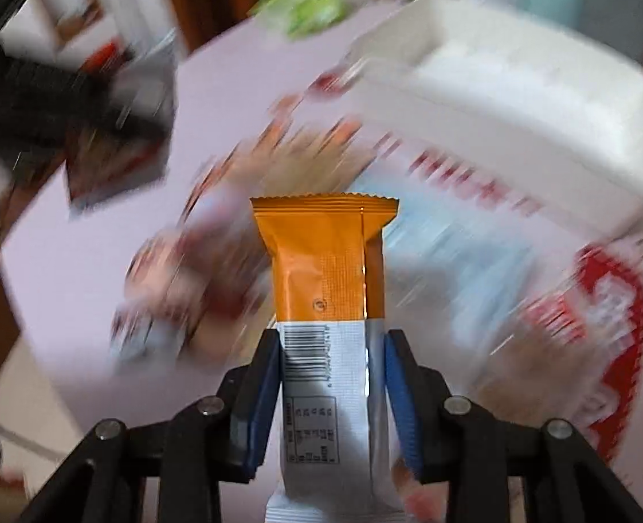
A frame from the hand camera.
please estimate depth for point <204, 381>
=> Roughly 23.5 cm.
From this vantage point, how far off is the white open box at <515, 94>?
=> Somewhere near 34.1 cm.
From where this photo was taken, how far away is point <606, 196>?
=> Estimated at 18.5 cm.
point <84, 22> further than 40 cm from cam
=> yes
